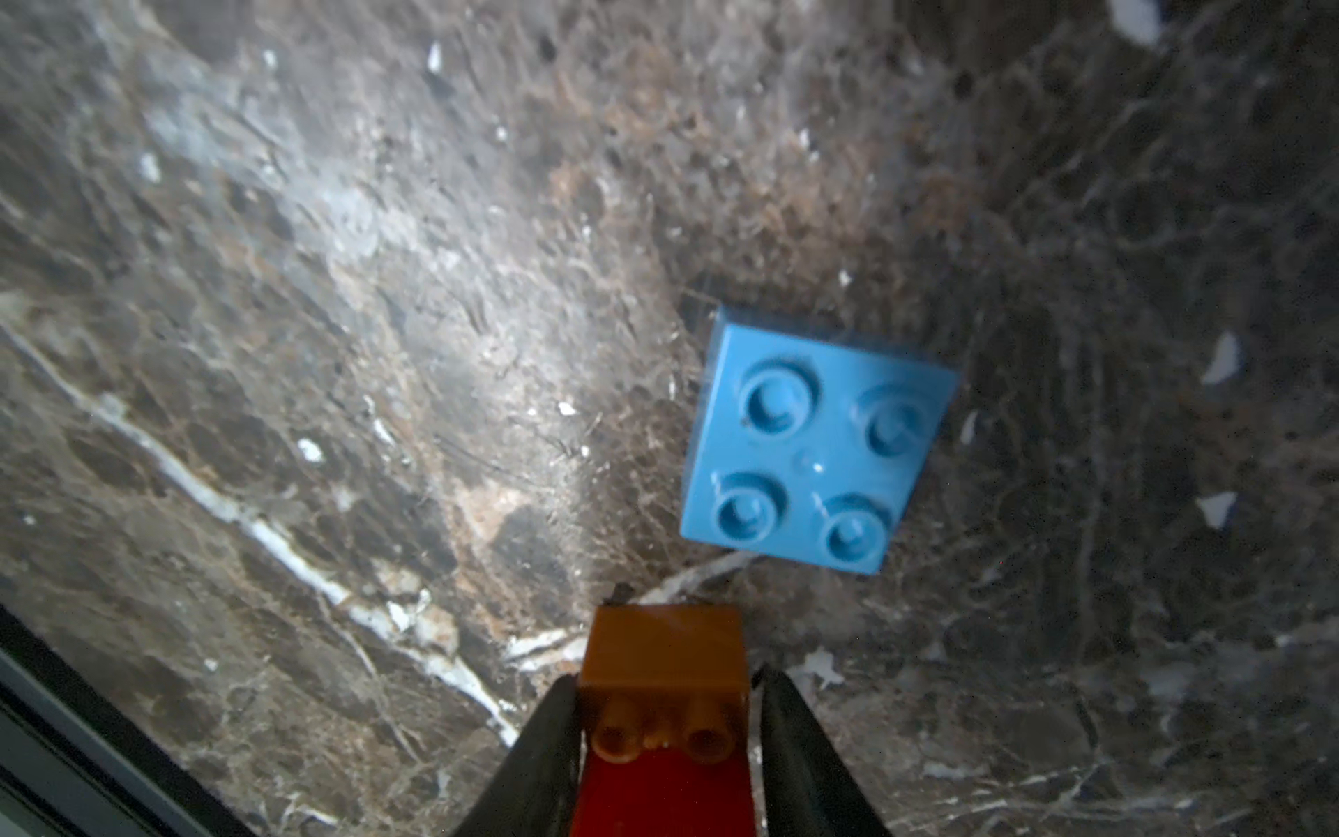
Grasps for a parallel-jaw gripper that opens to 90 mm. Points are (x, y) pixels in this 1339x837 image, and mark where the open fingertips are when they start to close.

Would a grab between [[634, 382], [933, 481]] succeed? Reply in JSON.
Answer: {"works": true}

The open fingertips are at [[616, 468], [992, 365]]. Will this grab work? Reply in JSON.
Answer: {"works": true}

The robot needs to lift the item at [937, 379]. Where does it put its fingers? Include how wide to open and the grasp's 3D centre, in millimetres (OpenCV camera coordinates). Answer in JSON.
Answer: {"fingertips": [[630, 388], [944, 455]], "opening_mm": 55, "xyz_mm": [22, -1, 80]}

